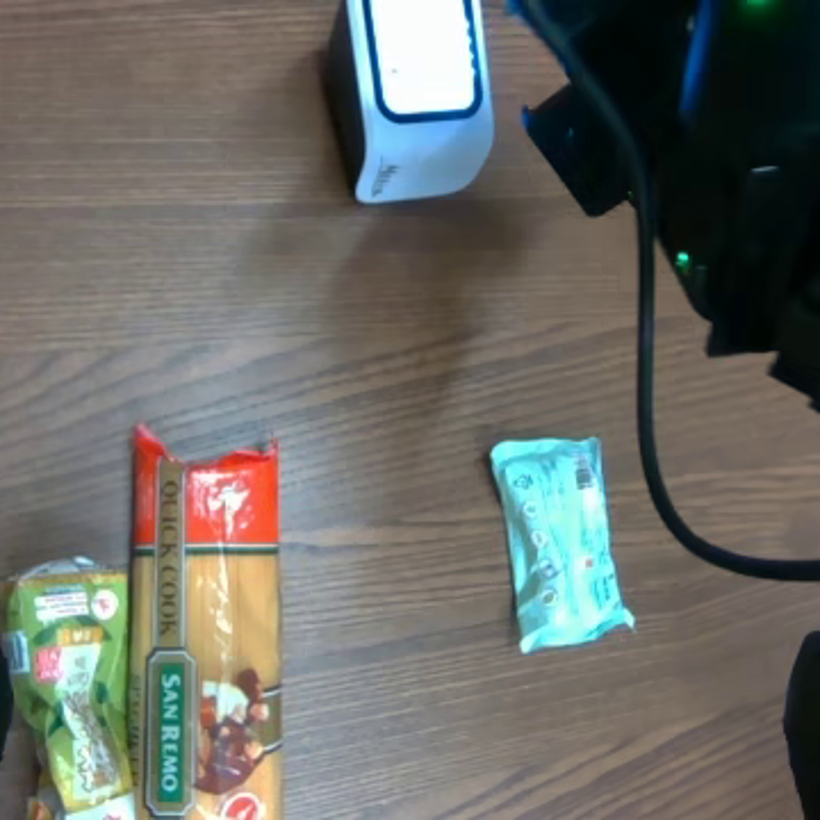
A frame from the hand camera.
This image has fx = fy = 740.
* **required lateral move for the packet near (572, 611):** Right.
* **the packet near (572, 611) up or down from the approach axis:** Down.
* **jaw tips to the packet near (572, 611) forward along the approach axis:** 298 mm.
